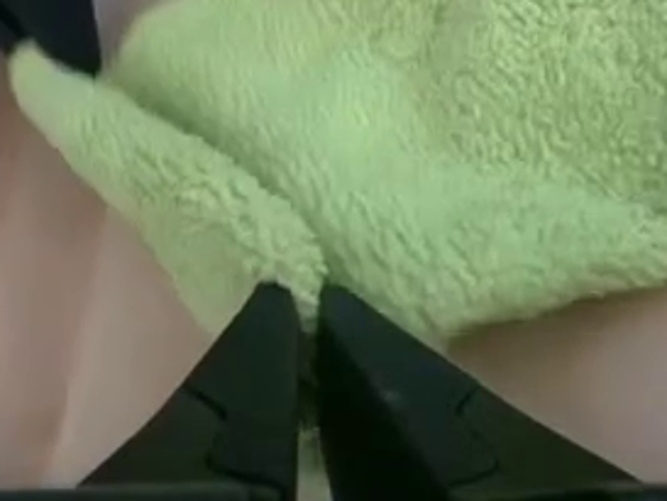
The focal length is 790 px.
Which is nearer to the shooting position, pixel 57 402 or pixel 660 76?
pixel 660 76

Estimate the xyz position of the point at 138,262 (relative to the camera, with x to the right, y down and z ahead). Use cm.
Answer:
(-4.6, 0.3, 18.3)

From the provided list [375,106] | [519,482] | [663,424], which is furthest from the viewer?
[375,106]

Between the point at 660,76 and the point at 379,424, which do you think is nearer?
the point at 379,424

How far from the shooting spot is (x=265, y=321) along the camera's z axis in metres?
0.092

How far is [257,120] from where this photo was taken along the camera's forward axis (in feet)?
0.539

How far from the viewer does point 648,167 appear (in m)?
0.126

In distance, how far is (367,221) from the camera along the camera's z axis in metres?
0.140

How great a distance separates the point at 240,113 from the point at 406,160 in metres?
0.042

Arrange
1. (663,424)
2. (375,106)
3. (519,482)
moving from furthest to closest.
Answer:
(375,106) > (663,424) > (519,482)

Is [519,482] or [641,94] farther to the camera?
[641,94]

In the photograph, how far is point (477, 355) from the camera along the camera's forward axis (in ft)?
0.435

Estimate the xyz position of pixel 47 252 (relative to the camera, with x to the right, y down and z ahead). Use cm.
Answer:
(-7.6, 0.1, 20.3)

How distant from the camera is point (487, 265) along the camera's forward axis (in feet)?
0.416

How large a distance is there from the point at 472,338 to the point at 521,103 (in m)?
0.041

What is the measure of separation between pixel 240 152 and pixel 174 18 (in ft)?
0.170

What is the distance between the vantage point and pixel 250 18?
0.594 feet

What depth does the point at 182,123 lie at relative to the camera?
175 mm

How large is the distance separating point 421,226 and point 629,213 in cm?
3.2

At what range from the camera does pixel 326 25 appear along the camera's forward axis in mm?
172

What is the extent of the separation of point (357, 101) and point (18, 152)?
12.3 cm

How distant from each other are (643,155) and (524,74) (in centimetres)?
2.5

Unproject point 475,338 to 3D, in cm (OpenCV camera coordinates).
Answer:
(2.3, 1.4, 13.4)
